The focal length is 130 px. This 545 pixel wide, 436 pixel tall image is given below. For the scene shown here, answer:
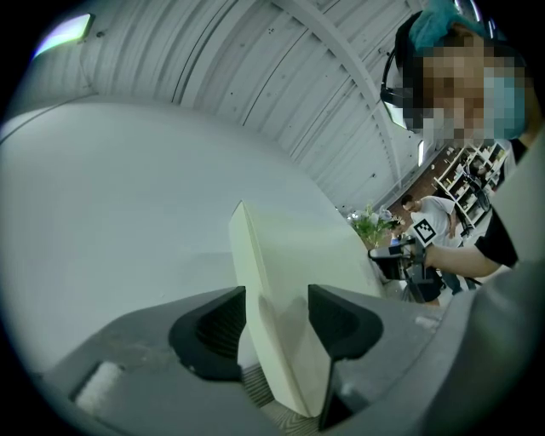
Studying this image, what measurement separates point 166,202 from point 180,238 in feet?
0.275

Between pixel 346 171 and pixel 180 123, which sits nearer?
pixel 180 123

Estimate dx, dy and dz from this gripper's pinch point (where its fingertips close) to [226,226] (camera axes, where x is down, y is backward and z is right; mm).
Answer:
(-43, -124, -102)

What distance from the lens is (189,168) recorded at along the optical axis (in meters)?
0.283

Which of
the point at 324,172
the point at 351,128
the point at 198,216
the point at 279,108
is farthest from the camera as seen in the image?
the point at 324,172

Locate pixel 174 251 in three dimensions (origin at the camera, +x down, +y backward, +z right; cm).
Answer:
(4.3, -15.2, -14.4)

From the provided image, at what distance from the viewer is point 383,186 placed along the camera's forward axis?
324.7 cm

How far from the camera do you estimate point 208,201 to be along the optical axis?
0.818ft

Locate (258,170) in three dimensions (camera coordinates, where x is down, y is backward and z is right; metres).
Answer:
(-0.208, -0.499, -0.073)

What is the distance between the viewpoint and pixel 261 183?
43.5 centimetres

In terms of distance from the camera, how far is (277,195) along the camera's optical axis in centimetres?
43.5

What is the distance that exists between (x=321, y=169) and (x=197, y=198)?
2127 mm

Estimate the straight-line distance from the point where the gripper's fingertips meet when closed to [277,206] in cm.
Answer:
29.1

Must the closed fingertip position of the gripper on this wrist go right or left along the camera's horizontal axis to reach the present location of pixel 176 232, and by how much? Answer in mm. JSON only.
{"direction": "left", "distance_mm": 164}

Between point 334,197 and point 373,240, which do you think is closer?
point 373,240

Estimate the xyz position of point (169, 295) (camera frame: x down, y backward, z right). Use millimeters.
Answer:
(89, -115, -128)

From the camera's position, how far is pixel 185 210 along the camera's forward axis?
203 mm

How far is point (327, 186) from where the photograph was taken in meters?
2.358

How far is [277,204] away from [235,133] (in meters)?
0.727

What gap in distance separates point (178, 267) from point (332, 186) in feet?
8.926

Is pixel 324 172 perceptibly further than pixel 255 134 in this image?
Yes

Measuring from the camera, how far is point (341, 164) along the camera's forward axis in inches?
79.96

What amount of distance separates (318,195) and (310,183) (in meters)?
0.138

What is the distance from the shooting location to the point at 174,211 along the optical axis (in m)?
0.188

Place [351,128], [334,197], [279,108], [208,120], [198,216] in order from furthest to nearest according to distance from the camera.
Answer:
1. [334,197]
2. [351,128]
3. [279,108]
4. [208,120]
5. [198,216]

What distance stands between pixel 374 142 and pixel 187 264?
9.793 ft

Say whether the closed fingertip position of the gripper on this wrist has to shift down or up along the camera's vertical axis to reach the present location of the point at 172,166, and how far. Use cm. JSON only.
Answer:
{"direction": "up", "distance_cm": 19.0}
